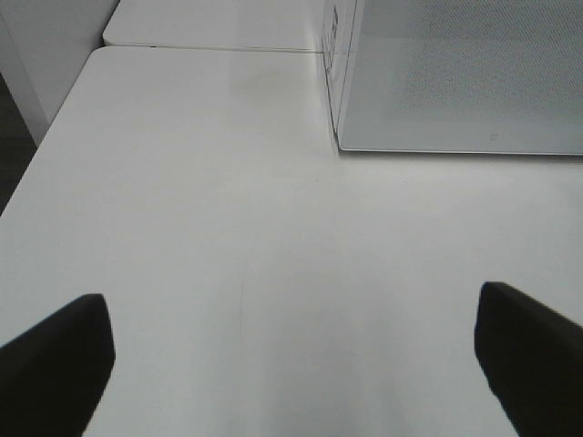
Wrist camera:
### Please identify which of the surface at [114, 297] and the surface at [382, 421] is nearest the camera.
the surface at [382, 421]

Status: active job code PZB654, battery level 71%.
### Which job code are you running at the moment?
The active job code is PZB654.

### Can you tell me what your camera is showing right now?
I see a bare, pale flat surface with a grey panel at the upper right and two dark, blurry shapes, probably my gripper's fingers, at the lower corners.

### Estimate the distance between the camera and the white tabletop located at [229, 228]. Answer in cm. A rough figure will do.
approx. 47 centimeters

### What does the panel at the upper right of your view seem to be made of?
Possibly metal or plastic

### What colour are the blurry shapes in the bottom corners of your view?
Black

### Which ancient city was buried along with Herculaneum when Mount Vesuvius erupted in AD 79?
Pompeii was buried along with Herculaneum in that eruption.

